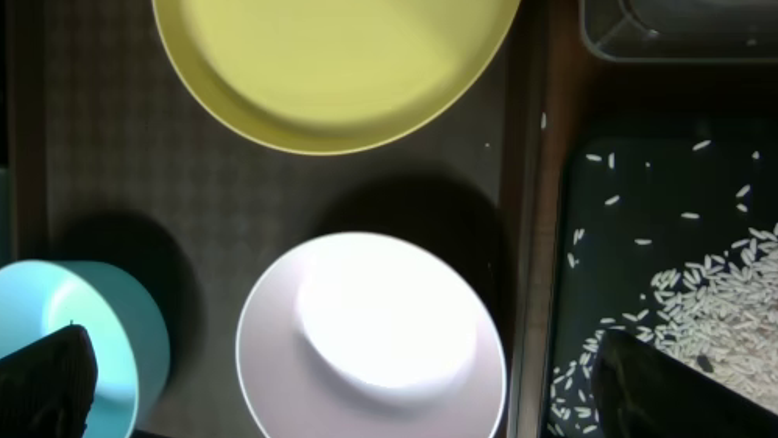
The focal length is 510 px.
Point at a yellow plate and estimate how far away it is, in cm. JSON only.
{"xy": [335, 10], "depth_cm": 25.4}
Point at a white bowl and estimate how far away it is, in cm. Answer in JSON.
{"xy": [357, 301], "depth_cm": 26.3}
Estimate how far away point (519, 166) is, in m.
0.237
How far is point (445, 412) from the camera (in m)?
0.243
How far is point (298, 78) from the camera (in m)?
0.263
